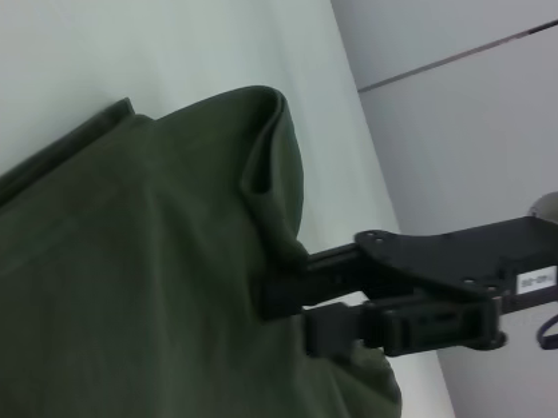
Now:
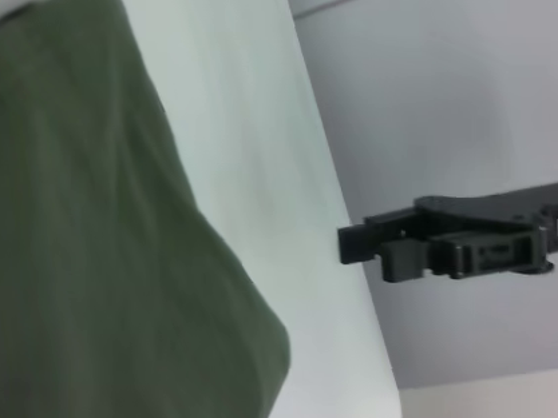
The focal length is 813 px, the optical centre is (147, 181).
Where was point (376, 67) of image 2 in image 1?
[441, 137]
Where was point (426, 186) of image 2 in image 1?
hidden
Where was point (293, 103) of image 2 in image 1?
[359, 172]
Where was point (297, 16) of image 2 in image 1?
[364, 89]
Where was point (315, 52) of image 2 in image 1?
[381, 123]
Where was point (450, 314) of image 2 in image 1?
[517, 378]
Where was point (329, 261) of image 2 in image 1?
hidden
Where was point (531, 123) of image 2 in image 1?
out of view
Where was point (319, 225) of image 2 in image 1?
hidden
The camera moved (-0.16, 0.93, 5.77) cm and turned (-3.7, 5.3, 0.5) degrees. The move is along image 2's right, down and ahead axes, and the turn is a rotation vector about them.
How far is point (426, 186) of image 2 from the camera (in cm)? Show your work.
In image 1: hidden, so can't triangulate
Depth by eye ≈ 77.1 cm
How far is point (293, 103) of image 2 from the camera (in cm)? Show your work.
In image 1: (359, 172)
Lens distortion: small
Without the rotation = (359, 172) rotated by (3.7, -5.3, -0.5) degrees = (281, 119)
Disparity in y = 119 − 103 = 16 px
Pixels from centre = 119 − 181 = -62 px
Depth = (focal length × move down − pixels from centre × move ahead) / disparity = (813 × 0.93 − (-62) × 5.77) / 16 = (756.09 − (-357.74)) / 16 = 1113.83 / 16 = 69.6 cm
